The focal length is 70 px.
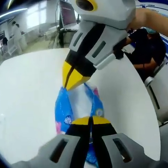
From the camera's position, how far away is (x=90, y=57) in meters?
0.092

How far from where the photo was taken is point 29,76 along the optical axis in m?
0.252

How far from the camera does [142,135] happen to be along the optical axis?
120 mm

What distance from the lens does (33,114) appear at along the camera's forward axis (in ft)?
0.532

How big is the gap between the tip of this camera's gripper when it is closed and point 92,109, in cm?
0.8

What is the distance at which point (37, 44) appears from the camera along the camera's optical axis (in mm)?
2495

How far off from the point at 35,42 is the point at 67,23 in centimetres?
364.8

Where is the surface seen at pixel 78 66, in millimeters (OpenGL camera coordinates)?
(-8, 24, -103)

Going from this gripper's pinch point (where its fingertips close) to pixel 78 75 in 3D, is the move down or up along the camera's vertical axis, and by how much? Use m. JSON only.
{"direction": "up", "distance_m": 0.061}

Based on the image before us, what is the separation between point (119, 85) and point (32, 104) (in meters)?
0.295

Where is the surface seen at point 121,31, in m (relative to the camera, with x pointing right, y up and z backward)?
(0.044, 0.065, -0.064)

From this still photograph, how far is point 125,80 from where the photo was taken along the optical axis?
0.252 metres

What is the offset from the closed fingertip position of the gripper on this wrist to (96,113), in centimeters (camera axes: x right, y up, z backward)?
(1.3, -0.5, -0.3)

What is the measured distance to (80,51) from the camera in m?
0.104

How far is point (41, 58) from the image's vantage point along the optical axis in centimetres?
34.0

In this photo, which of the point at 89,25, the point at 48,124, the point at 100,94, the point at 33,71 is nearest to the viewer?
the point at 89,25

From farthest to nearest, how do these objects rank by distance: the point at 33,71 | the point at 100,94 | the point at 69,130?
the point at 33,71 → the point at 100,94 → the point at 69,130

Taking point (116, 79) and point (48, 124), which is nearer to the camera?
point (48, 124)

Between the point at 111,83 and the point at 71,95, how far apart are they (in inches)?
5.46

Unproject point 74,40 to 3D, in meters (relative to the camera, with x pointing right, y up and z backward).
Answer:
(-0.016, 0.070, -0.104)

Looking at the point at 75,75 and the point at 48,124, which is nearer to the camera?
the point at 75,75

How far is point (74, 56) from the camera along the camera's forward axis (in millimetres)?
106

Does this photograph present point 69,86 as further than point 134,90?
No

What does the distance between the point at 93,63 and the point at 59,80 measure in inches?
7.04

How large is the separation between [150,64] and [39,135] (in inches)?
37.27

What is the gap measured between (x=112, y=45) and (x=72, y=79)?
0.247 ft

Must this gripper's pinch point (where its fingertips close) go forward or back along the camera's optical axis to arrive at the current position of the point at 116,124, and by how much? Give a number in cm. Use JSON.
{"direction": "forward", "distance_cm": 3.1}
